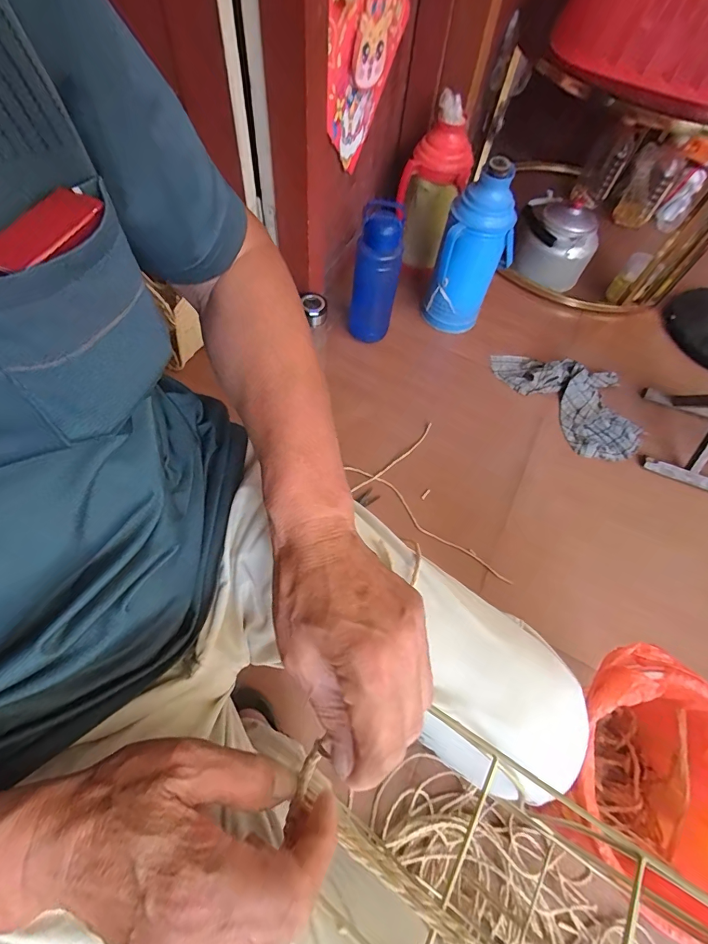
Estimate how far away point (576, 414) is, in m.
0.99
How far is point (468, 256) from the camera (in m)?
0.91
